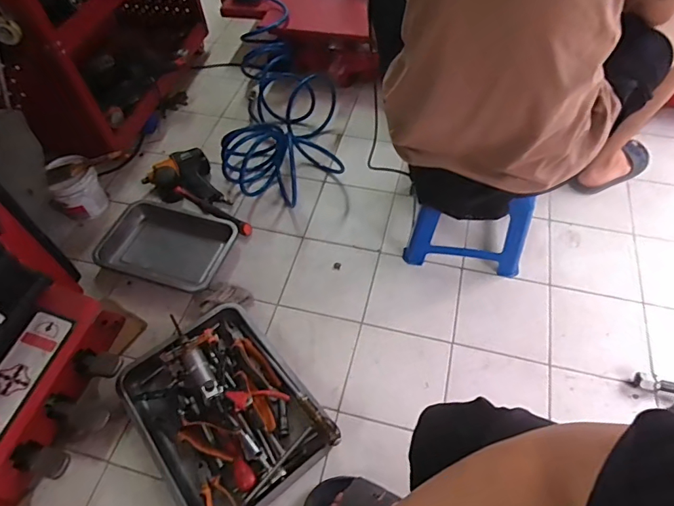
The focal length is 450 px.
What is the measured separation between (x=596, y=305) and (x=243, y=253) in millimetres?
848

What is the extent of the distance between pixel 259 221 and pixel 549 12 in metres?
0.817

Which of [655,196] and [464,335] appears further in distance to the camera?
[655,196]

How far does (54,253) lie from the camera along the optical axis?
94.7cm

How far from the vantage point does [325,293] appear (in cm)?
107.3

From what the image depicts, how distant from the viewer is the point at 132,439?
88.1cm

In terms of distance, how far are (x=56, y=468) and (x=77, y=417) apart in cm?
13.2

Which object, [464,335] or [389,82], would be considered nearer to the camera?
[389,82]

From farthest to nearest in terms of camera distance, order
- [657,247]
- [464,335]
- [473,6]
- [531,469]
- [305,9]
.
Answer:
1. [305,9]
2. [657,247]
3. [464,335]
4. [473,6]
5. [531,469]

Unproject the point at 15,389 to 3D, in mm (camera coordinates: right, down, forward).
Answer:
(-498, 211, 698)

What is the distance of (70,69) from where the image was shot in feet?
3.457

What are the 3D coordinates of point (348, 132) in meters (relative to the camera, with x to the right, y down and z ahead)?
(0.036, -0.380, 1.423)

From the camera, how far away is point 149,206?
3.932ft

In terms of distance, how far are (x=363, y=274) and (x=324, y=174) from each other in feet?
1.173

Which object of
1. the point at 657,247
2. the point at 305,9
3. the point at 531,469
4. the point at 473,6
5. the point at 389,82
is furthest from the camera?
the point at 305,9

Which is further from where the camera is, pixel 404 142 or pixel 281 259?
pixel 281 259

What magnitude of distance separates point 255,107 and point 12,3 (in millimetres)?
635

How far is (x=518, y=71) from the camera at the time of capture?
628 millimetres

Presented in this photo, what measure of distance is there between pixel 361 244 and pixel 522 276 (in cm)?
39.6

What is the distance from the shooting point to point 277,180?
1281mm

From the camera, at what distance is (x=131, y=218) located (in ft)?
3.860

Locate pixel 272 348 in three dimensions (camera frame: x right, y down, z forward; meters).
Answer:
(-0.137, 0.202, 0.956)

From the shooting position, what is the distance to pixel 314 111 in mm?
1434
